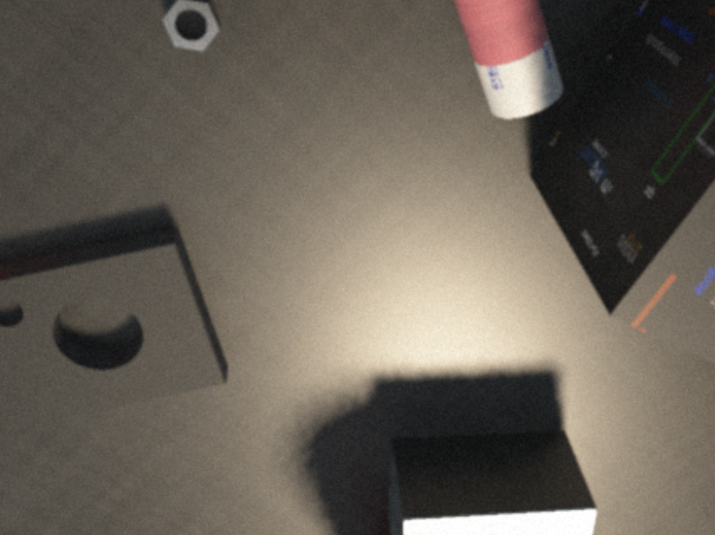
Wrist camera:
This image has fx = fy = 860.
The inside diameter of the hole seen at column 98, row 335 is 1.1 in.
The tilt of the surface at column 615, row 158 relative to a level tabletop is 90°.
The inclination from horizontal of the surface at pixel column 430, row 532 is 0°.
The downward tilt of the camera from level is 59°.
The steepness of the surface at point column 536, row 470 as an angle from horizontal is 90°.
